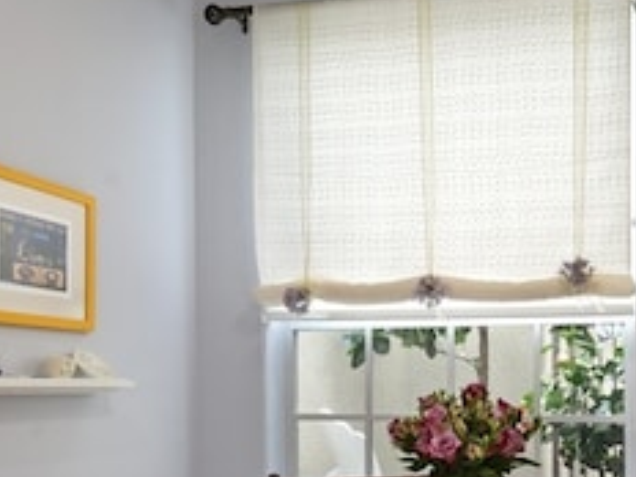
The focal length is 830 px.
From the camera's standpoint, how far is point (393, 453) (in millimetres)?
2921

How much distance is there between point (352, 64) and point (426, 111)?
327 millimetres

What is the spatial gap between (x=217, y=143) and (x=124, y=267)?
0.68m

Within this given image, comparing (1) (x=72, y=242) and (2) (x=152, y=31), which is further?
(2) (x=152, y=31)

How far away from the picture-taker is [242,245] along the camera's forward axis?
3.17 metres

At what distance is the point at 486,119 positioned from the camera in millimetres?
2854

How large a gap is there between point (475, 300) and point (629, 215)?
0.58 metres

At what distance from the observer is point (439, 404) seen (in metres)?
1.58

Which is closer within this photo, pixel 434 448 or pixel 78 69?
pixel 434 448

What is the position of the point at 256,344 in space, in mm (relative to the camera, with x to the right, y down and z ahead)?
(-214, 397, 3092)

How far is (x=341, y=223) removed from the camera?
9.85 feet

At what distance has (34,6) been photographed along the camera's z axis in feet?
8.43

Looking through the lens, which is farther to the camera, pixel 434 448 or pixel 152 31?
pixel 152 31

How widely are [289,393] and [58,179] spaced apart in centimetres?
108

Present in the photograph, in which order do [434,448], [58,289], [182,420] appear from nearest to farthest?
[434,448], [58,289], [182,420]

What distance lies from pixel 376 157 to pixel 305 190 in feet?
0.93

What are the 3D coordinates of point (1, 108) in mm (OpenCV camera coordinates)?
(-800, -317, 2403)

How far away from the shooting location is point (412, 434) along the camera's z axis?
155 cm

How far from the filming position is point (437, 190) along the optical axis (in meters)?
2.88

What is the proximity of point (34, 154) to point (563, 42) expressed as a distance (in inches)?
65.3

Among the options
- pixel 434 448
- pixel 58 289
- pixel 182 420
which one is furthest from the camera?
pixel 182 420

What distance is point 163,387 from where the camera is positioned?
9.68ft

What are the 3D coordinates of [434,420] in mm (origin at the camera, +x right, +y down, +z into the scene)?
(224, 349, 1539)
